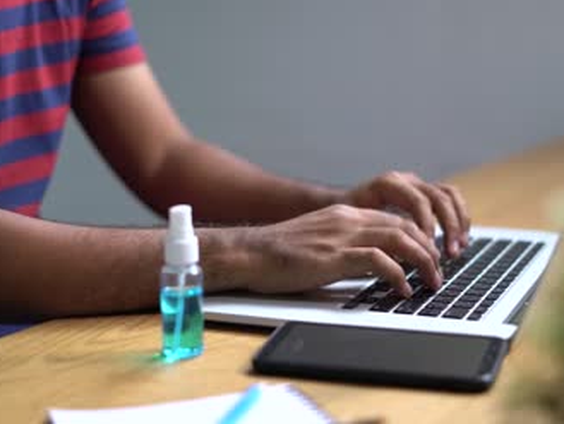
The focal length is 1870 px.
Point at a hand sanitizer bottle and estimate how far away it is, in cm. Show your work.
Pixel: (182, 289)
Edge pixels: (180, 206), (182, 357)
Size in pixels = sqrt((182 - 180)^2 + (357 - 206)^2) = 151 px
Real size: about 11.0 cm
Distance = focal length * real size / size in pixels = 1870 * 11.0 / 151 = 136.2 cm
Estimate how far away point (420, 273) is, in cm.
150.4
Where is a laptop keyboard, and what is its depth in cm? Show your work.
Pixel: (458, 282)
Edge pixels: (343, 308), (540, 249)
Size in pixels = sqrt((540 - 343)^2 + (308 - 249)^2) = 206 px
Real size: about 16.8 cm
Distance = focal length * real size / size in pixels = 1870 * 16.8 / 206 = 152.5 cm
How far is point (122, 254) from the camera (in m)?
1.503
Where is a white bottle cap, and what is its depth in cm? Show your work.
Pixel: (180, 237)
Edge pixels: (179, 206), (182, 263)
Size in pixels = sqrt((182 - 179)^2 + (263 - 206)^2) = 57 px
Real size: about 4.0 cm
Distance = focal length * real size / size in pixels = 1870 * 4.0 / 57 = 131.2 cm
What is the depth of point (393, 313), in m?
1.429
